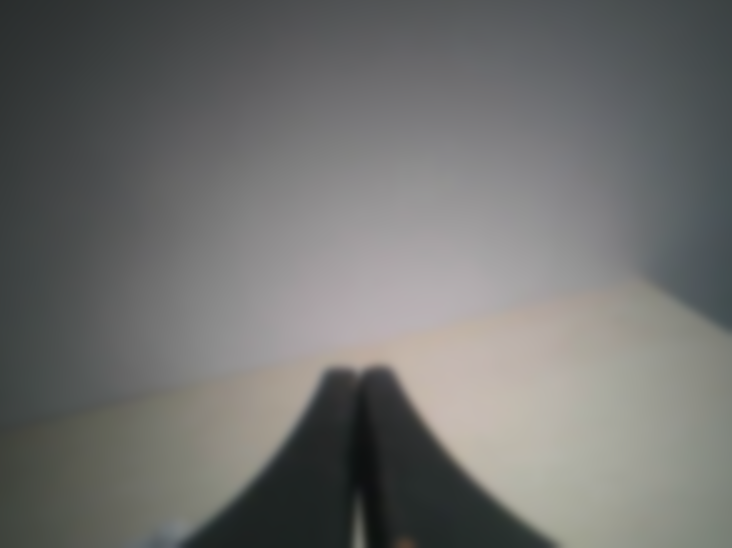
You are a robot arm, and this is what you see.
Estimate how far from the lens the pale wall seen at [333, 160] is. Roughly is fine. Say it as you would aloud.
six hundred eighteen millimetres
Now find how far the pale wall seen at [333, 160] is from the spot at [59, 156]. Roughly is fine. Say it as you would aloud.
two hundred sixty-three millimetres
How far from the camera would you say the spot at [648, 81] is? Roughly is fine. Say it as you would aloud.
six hundred thirty-nine millimetres
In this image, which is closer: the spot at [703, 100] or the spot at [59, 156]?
the spot at [59, 156]
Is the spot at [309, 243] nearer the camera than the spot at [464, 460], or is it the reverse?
the spot at [464, 460]
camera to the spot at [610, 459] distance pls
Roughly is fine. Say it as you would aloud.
five hundred two millimetres
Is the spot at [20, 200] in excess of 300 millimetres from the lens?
yes
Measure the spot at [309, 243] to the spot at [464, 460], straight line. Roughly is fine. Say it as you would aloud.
two hundred seventy-five millimetres
